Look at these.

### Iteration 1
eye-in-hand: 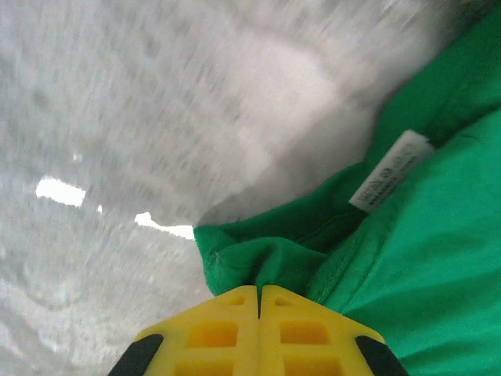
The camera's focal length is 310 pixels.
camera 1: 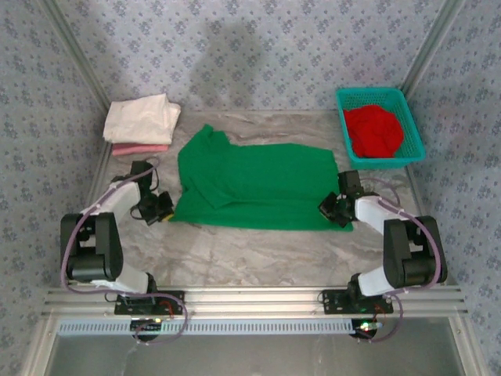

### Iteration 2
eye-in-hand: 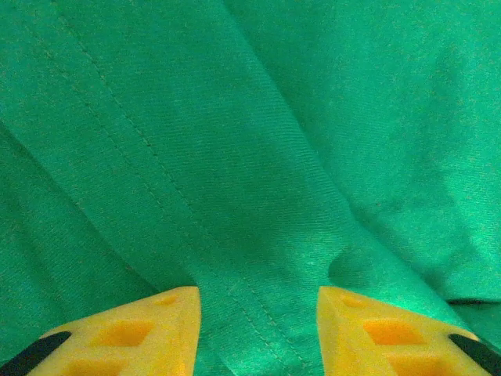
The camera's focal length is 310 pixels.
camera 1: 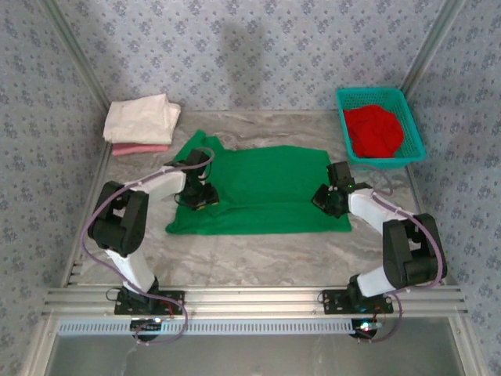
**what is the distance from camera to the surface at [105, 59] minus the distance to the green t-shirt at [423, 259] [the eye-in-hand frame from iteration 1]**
-2.5cm

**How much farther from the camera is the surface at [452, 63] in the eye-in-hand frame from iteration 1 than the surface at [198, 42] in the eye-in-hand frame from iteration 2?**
2.7cm

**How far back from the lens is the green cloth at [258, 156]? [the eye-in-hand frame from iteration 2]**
8.3cm

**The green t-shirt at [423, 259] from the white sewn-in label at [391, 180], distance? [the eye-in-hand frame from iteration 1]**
3.0cm

